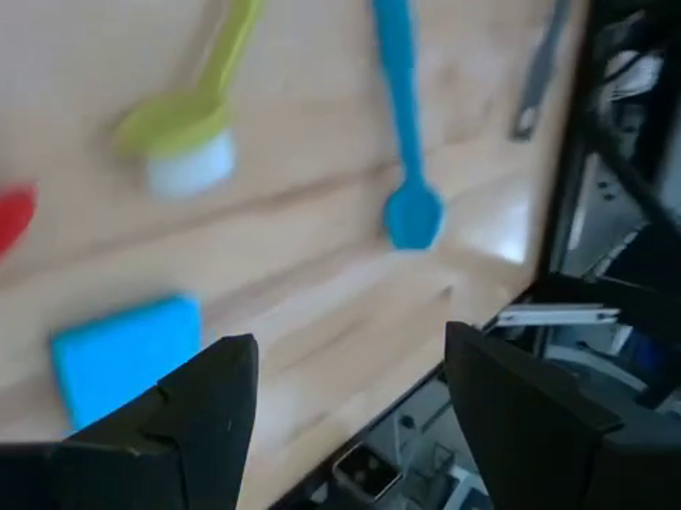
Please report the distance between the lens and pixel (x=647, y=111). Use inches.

33.4

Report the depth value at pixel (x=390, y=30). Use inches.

10.7

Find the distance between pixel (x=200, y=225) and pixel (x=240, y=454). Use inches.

6.1

